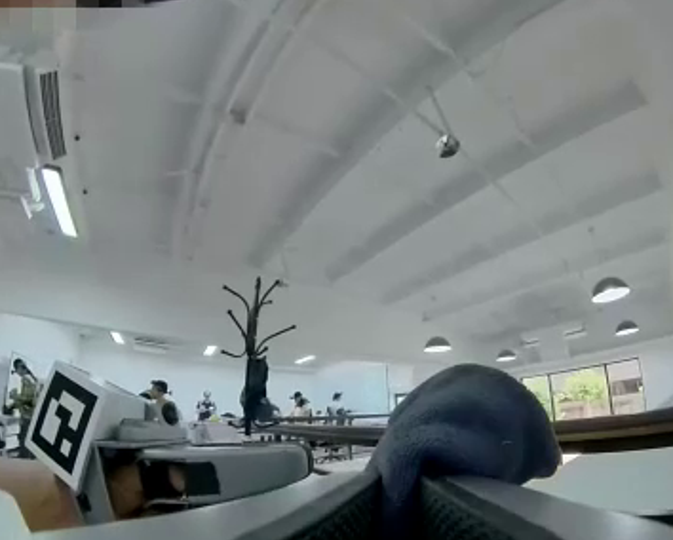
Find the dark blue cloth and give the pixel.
column 461, row 409
